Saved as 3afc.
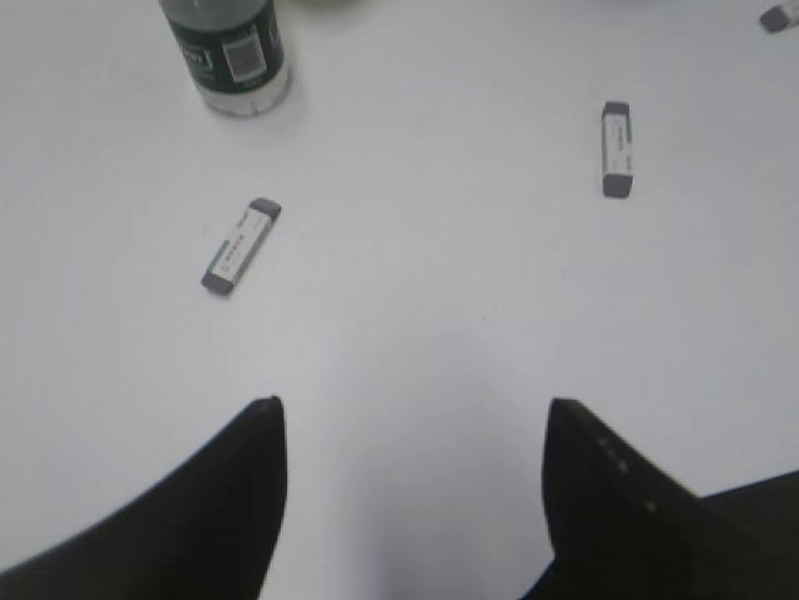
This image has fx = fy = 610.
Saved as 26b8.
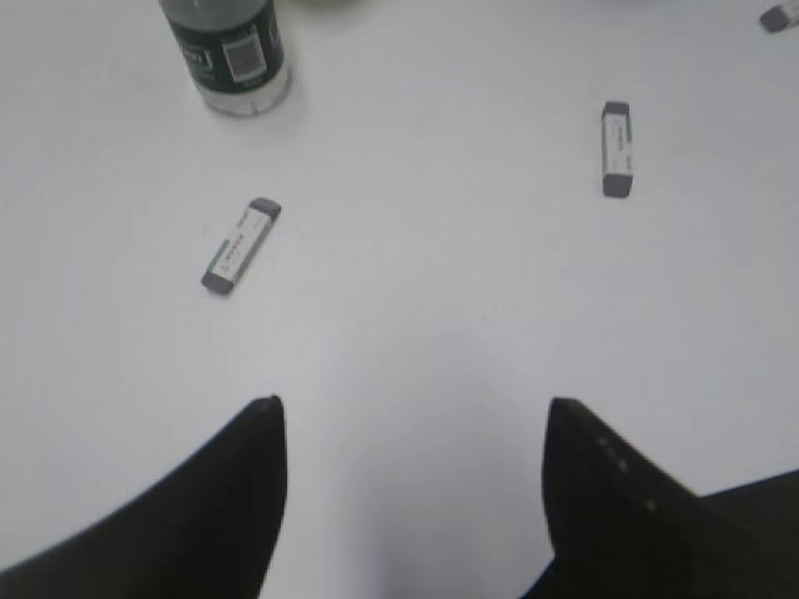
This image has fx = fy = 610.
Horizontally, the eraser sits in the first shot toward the left.
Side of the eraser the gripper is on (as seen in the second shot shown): right
